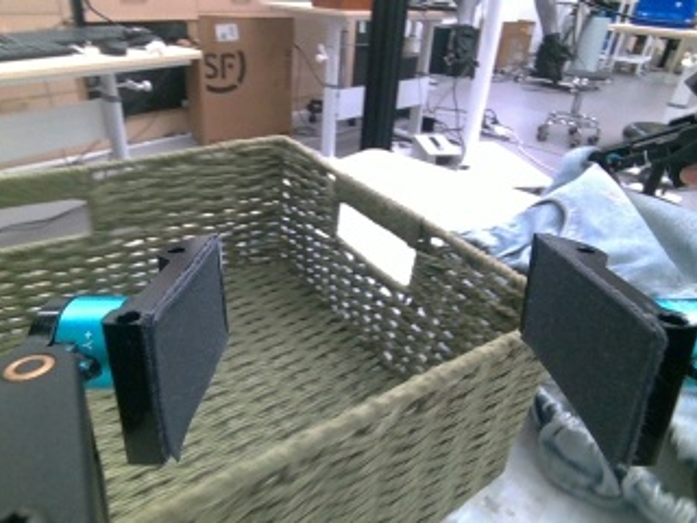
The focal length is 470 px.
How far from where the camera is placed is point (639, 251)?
1.272 ft

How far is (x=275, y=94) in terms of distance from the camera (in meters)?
2.648

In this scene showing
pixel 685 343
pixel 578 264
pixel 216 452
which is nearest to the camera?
pixel 685 343

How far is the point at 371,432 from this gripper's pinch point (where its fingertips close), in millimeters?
57

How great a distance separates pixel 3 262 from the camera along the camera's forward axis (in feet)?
0.953

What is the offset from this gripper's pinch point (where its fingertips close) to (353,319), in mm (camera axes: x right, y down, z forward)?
(-2, 34, 228)

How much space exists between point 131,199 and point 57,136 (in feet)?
5.295

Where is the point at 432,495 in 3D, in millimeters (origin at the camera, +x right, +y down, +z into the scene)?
(37, 104, 209)

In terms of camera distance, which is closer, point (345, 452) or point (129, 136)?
point (345, 452)

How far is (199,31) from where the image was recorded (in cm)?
224.9

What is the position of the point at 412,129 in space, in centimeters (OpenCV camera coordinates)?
(37.9, -78.5, 282.6)

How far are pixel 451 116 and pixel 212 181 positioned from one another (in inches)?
117.23

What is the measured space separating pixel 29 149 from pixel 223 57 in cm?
114.3

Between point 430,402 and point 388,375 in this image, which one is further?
point 388,375

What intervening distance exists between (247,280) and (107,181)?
0.442 feet

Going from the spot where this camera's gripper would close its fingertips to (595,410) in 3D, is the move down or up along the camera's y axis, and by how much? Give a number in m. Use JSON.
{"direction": "down", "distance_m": 0.019}

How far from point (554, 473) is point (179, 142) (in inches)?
105.73

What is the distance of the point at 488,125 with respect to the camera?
3130mm

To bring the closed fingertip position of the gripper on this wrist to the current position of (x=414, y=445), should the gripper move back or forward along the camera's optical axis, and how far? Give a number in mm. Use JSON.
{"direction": "forward", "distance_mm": 59}

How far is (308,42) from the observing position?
100.66 inches

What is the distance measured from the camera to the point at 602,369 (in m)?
0.083

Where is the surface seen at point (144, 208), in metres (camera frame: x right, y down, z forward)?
(-0.144, -0.038, 0.328)

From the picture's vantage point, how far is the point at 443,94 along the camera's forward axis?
3.275 metres

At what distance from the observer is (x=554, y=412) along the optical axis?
10.76 inches

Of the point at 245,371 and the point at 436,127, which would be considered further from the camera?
the point at 436,127

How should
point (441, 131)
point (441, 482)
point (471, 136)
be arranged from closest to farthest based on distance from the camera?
point (441, 482) < point (471, 136) < point (441, 131)

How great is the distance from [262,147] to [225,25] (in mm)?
2284
